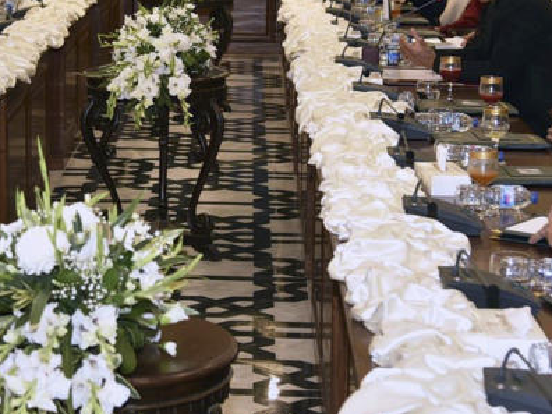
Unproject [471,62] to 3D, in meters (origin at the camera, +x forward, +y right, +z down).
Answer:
(6.47, 0.82, -0.61)

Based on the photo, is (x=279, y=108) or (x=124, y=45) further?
(x=279, y=108)

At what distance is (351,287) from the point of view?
9.52 ft

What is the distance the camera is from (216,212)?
7.66 m

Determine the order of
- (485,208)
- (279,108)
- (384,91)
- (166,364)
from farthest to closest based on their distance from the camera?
(279,108) > (384,91) > (485,208) > (166,364)

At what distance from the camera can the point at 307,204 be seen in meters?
6.39

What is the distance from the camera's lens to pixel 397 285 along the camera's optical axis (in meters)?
2.81

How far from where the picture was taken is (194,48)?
21.9ft

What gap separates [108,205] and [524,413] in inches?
202

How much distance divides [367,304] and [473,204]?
2.95 ft

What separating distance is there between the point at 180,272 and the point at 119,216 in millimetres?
157

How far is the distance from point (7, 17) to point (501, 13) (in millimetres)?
2612

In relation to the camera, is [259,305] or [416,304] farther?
[259,305]

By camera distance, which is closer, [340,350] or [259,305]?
[340,350]

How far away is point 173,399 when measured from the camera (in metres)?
2.75

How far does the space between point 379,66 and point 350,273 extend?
3363mm

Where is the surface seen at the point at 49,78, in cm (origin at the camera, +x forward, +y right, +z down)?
(801, -120, -68)

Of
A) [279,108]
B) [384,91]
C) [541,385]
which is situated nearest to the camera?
[541,385]

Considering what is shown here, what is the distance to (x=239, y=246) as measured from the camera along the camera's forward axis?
6.99 meters

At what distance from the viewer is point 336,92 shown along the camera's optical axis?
17.7ft

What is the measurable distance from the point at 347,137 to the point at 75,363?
6.96 ft

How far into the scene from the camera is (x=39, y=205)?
8.49 ft

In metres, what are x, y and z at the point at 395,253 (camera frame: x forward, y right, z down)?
(3.05, 0.24, 0.09)
